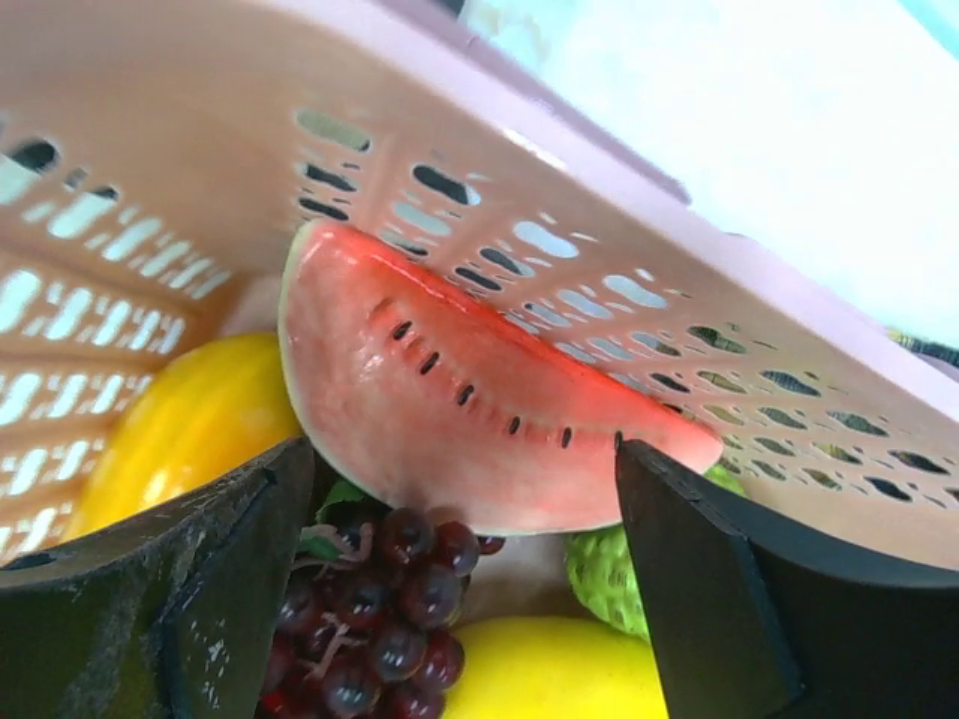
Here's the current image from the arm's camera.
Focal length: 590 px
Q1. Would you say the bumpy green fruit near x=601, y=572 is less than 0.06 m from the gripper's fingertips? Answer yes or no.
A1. no

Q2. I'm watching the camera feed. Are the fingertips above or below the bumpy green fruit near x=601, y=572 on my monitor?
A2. above

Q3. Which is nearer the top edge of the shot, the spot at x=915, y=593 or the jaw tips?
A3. the jaw tips

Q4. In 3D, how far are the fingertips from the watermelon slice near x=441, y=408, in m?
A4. 0.029 m

